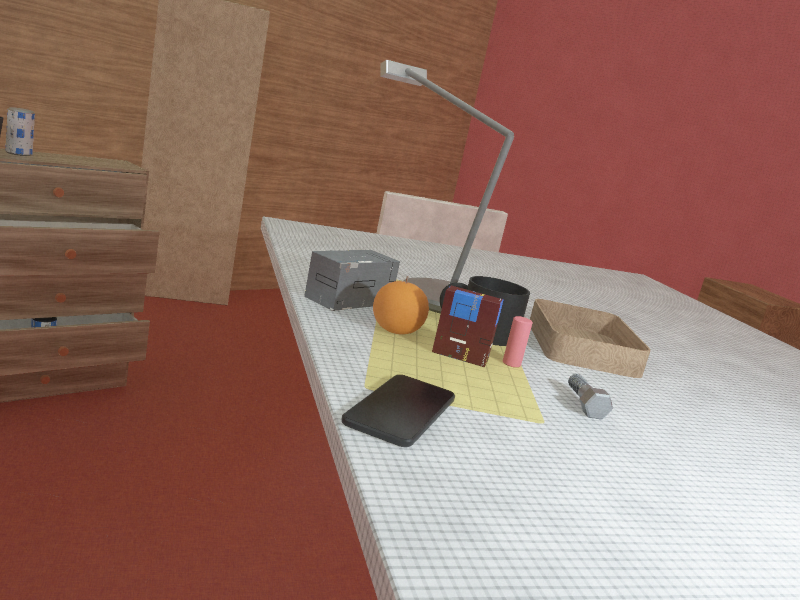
Looking at the bolt seen at x=591, y=398 and the box seen at x=348, y=277, the one further back is the box.
Of the phone seen at x=399, y=410 and point x=627, y=332, the camera is farther from point x=627, y=332.
Measured from the camera, the closer of point x=420, y=314 and point x=187, y=385 is point x=420, y=314.
The distance between the lens and point x=397, y=332 is 37.1 inches.
The range from the camera to point x=227, y=127 is 119.8 inches.
From the lens, point x=461, y=209 is about 97.9 inches away.
